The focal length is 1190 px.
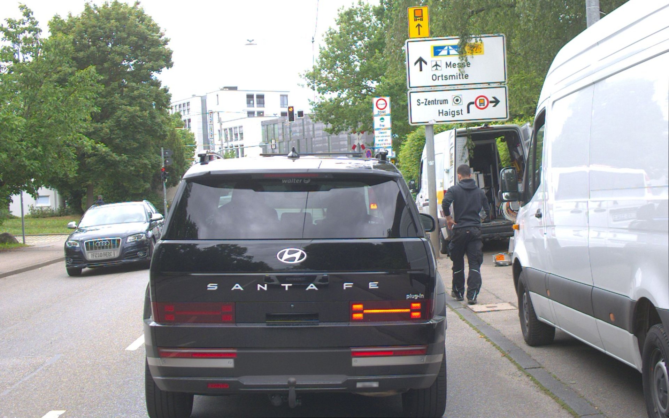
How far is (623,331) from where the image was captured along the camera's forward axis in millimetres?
7228

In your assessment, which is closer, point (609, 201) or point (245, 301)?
point (245, 301)

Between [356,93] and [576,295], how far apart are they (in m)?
59.2

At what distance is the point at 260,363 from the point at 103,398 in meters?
2.38

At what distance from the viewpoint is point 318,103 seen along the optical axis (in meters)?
65.9

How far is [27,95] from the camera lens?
37580mm

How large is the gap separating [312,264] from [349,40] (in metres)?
57.0

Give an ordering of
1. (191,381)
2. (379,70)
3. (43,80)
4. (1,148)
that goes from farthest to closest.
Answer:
(379,70)
(43,80)
(1,148)
(191,381)

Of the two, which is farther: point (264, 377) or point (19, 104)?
point (19, 104)

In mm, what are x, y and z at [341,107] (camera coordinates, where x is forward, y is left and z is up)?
(64888, -490, 5233)

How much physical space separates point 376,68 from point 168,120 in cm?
1192

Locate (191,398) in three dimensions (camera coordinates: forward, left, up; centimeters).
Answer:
(674, 79, -109)

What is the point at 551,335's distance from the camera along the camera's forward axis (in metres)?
10.5

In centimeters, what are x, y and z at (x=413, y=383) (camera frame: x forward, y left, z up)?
(676, -46, -101)

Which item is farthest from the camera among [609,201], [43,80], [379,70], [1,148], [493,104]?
[379,70]

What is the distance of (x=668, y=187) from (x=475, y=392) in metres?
3.08

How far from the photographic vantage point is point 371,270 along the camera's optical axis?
265 inches

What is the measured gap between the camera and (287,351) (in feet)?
22.0

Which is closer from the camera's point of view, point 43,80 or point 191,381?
point 191,381

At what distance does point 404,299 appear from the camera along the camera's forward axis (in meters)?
6.73

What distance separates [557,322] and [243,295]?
3.91 m

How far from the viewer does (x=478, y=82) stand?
23.9 meters

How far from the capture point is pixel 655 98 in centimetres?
664
